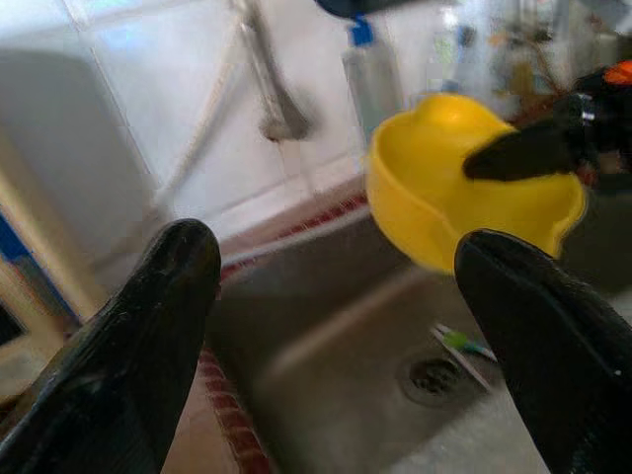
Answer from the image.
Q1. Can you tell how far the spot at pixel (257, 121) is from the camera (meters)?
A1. The spot at pixel (257, 121) sits about 0.518 meters away.

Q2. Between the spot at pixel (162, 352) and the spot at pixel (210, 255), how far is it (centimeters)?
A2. The distance is about 3.3 centimeters.

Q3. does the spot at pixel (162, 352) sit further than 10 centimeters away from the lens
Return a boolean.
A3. false

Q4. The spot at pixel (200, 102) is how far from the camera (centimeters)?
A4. The depth is 48.0 centimeters.

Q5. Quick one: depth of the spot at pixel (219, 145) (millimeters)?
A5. It's 502 millimeters away.

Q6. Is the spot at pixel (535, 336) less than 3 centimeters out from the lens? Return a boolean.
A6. false

